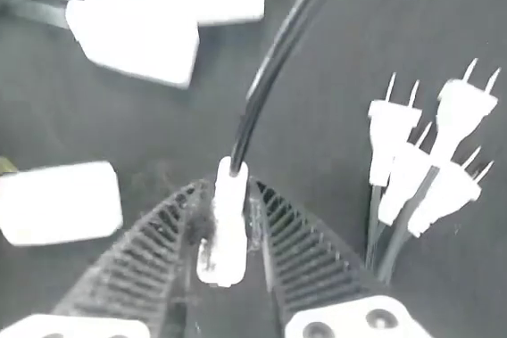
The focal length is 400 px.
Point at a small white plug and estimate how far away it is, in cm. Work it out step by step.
Position in the image: (394, 120)
Endpoints: (371, 121), (407, 139)
Span in the image = √((407 - 371)² + (139 - 121)²) = 40 px
Physical span ≈ 2.1 cm
Depth = focal length · physical span / span in the image = 400 · 2.1 / 40 = 21.0 cm
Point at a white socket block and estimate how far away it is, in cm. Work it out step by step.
Position in the image: (60, 203)
Endpoints: (49, 168), (59, 243)
Span in the image = √((59 - 49)² + (243 - 168)²) = 76 px
Physical span ≈ 3.7 cm
Depth = focal length · physical span / span in the image = 400 · 3.7 / 76 = 19.5 cm
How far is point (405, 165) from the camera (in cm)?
21.0
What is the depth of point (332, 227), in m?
0.211
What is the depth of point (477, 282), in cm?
21.7
